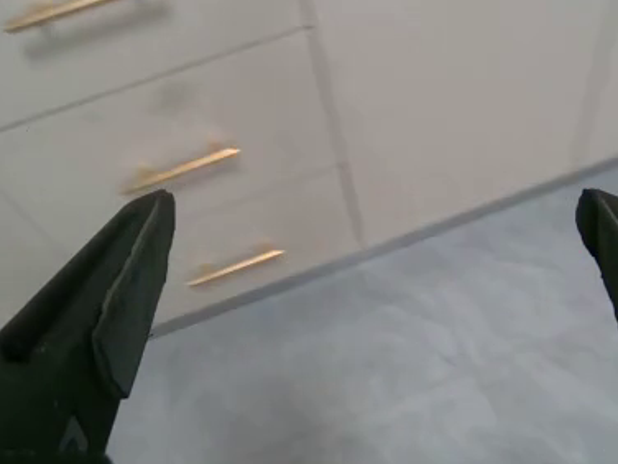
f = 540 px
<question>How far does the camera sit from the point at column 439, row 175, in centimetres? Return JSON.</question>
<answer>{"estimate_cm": 89.2}</answer>
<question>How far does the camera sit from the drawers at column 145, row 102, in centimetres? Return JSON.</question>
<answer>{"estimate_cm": 60.5}</answer>
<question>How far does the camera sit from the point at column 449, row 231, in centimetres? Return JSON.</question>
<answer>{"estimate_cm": 99.8}</answer>
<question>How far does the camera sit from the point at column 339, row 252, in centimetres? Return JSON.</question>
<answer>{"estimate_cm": 98.1}</answer>
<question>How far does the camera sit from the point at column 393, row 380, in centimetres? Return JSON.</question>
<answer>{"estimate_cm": 91.4}</answer>
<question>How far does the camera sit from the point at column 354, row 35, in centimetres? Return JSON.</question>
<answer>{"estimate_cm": 62.3}</answer>
